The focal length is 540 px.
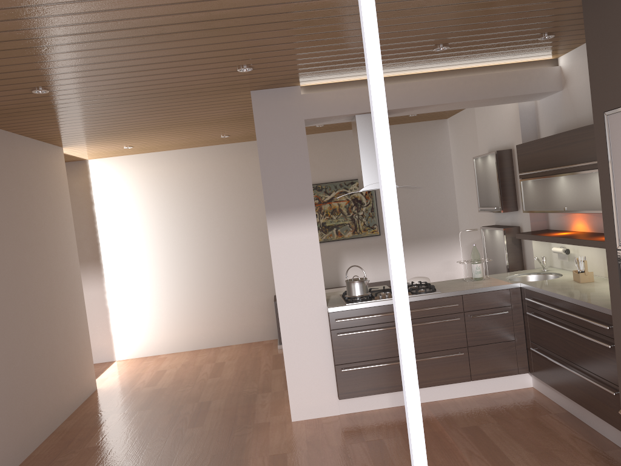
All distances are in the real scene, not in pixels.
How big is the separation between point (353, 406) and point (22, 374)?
274cm

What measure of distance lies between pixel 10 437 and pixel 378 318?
2.99m

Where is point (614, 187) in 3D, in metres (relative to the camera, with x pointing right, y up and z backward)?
(1.68, 0.25, -2.97)

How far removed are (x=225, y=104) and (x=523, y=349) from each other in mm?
3248

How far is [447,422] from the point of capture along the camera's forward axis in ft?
13.3

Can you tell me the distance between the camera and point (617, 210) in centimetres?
297

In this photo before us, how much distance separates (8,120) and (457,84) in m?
3.62

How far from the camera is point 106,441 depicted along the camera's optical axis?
14.7 ft

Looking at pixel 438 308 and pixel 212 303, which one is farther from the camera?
pixel 212 303

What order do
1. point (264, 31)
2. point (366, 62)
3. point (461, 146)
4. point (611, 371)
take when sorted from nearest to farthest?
point (366, 62)
point (264, 31)
point (611, 371)
point (461, 146)

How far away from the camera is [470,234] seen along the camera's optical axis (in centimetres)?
700

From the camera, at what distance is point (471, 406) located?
14.1 ft

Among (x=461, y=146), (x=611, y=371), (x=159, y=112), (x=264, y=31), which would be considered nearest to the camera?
(x=264, y=31)

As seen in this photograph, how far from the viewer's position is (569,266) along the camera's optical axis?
467 centimetres

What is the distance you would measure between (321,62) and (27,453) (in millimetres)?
3839

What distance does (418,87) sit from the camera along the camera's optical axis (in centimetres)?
436

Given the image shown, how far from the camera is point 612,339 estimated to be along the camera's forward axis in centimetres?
322

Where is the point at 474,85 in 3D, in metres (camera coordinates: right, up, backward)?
(1.34, 1.20, -4.39)

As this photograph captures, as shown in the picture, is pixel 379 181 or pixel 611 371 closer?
pixel 379 181

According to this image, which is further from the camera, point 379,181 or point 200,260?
point 200,260

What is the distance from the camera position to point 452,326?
14.4 ft

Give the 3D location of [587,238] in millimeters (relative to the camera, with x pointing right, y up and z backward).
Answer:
(2020, -38, -3915)

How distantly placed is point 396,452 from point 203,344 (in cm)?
416
